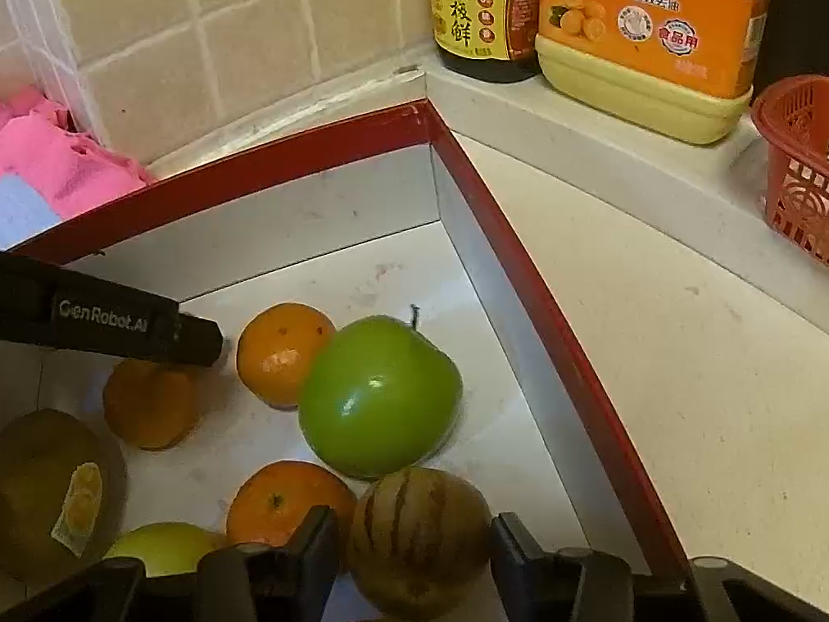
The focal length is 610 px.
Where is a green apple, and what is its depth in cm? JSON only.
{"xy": [379, 401], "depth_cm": 17.6}
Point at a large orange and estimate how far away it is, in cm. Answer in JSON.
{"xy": [279, 345], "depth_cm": 21.8}
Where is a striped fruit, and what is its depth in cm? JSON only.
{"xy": [420, 530], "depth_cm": 15.7}
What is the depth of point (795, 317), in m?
0.307
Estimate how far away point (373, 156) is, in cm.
25.0
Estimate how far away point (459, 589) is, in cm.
16.0
